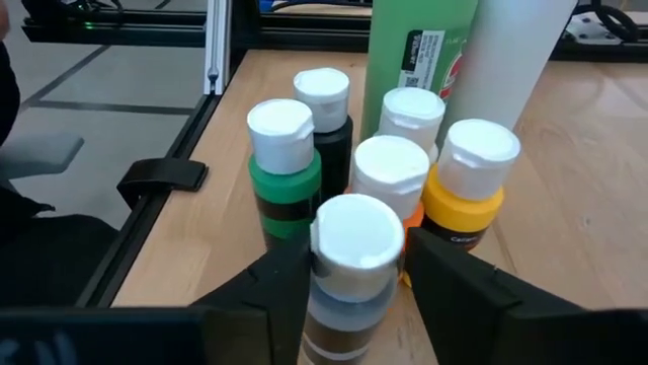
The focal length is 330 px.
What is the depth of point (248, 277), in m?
0.070
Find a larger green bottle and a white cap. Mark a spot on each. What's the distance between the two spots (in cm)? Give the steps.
Larger green bottle: pixel (419, 26), depth ≈ 14.9 cm
White cap: pixel (279, 118), depth ≈ 13.5 cm
Gap in the image plane ≈ 7.6 cm
Depth gap = 14.9 − 13.5 = 1.4 cm
Straight-line distance = √(gap in the image plane² + depth gap²) = √(7.6² + 1.4²) = 7.7 cm
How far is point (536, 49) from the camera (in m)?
0.166
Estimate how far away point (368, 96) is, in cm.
19.3
